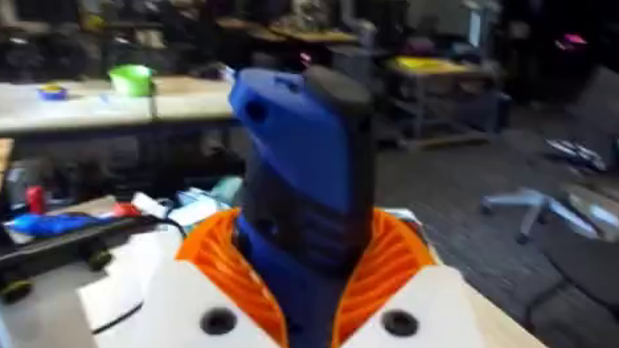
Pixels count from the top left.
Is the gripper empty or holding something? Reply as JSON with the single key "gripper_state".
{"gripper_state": "holding something"}

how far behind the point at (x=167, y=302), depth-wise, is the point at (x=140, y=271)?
0.76 meters

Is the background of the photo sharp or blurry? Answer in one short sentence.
The background is blurry.

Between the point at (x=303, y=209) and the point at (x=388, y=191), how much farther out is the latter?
3.37 meters

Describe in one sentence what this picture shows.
A gripper with orange ribbed fingers on white mounts holds a blue and black object in a cluttered workshop with tables and a dark carpeted floor.

